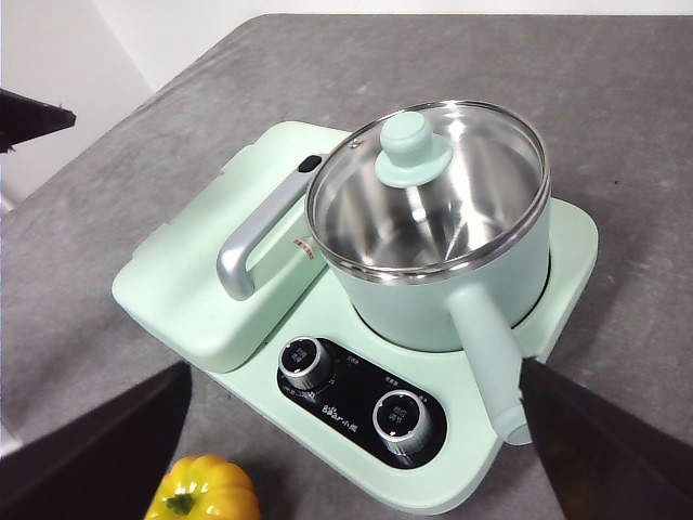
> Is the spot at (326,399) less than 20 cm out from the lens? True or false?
False
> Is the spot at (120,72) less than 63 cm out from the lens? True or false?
False
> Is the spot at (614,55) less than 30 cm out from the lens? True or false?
False
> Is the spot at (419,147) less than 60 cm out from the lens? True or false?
True
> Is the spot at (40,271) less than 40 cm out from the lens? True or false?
False
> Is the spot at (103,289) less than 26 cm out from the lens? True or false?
False
